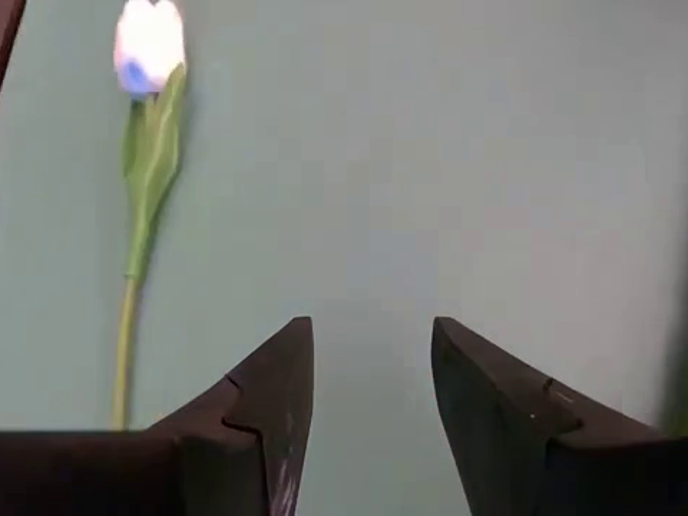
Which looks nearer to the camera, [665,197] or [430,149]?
[665,197]

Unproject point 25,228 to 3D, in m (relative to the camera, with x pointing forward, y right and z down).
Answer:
(0.251, -0.178, -0.016)

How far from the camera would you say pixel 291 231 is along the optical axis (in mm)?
206

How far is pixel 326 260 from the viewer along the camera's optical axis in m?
0.198

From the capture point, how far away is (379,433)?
175mm

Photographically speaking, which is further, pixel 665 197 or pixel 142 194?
pixel 142 194

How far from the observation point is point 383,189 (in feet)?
0.652

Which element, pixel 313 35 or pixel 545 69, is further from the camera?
pixel 313 35

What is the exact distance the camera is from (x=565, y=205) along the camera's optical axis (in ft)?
0.579

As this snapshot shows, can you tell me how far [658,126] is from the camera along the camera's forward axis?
174 mm

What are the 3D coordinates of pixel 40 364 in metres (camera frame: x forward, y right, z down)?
(0.225, -0.152, 0.053)

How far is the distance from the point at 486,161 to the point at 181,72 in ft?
0.524

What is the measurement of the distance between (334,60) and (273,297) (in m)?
0.117

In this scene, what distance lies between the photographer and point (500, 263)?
17.8cm

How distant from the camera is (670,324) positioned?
0.158m

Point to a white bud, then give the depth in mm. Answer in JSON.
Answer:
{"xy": [146, 42], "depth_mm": 226}

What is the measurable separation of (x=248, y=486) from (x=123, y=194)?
22.1 cm

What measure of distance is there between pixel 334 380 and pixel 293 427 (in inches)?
4.25
